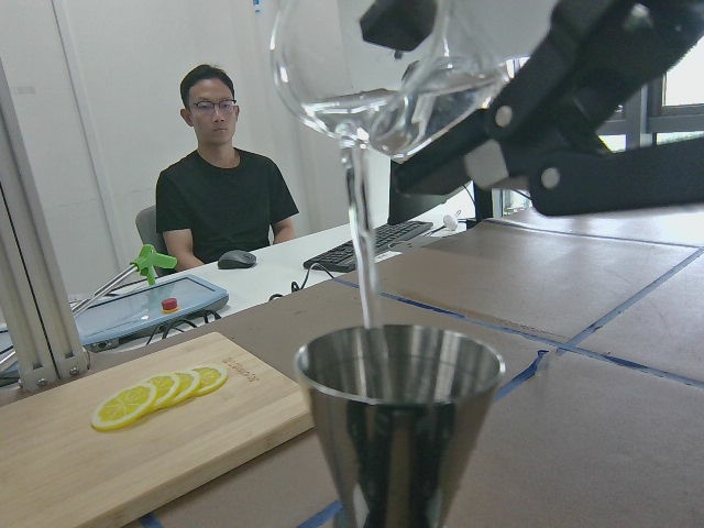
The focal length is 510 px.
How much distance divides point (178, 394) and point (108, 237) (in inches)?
85.85

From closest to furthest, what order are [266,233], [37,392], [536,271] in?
1. [37,392]
2. [536,271]
3. [266,233]

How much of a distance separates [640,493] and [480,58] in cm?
31.0

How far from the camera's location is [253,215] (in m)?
1.849

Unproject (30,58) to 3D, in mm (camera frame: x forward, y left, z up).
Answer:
(2090, 1326, 856)

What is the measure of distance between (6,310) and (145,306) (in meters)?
0.504

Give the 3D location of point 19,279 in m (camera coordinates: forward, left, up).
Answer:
(0.527, 0.344, -0.014)

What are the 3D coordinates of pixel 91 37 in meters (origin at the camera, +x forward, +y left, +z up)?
(2.224, 1.138, 1.000)

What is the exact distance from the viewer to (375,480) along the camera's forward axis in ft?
0.359

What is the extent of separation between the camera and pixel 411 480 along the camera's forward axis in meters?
0.110

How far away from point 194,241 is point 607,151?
173.3 cm

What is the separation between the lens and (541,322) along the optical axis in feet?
1.912

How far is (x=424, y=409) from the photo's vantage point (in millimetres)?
100

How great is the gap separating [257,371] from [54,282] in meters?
0.246

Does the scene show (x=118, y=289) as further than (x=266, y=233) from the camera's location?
No

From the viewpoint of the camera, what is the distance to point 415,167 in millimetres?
192

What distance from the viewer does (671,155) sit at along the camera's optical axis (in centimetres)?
11.5

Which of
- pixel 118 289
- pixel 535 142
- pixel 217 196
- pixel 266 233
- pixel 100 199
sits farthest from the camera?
pixel 100 199

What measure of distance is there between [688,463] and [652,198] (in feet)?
1.026

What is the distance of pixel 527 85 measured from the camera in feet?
0.463

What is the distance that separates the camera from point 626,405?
1.363 ft

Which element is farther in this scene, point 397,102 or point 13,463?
point 13,463

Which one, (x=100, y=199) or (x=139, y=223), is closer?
(x=139, y=223)
